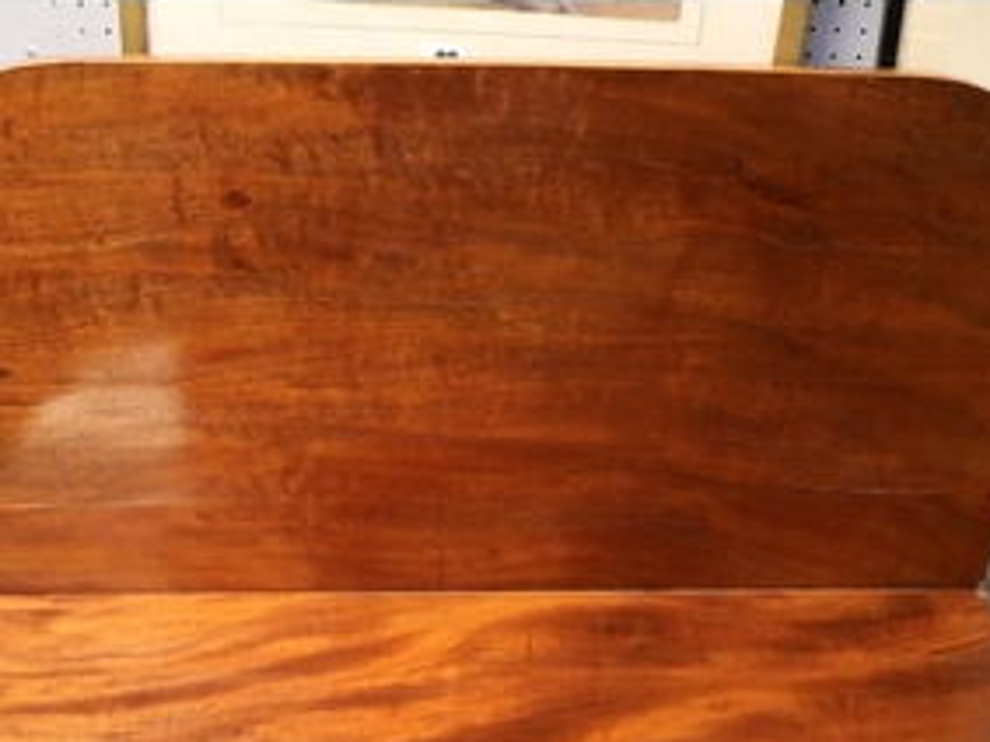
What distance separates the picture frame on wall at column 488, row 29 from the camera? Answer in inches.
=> 67.9 inches
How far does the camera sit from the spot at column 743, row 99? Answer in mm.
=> 1638 millimetres
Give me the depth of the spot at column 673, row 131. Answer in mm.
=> 1648 millimetres
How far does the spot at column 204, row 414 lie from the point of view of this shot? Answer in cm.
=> 174.2 centimetres
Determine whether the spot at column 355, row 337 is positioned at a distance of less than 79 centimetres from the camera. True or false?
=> False
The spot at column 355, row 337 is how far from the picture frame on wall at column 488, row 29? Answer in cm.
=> 29.1 centimetres
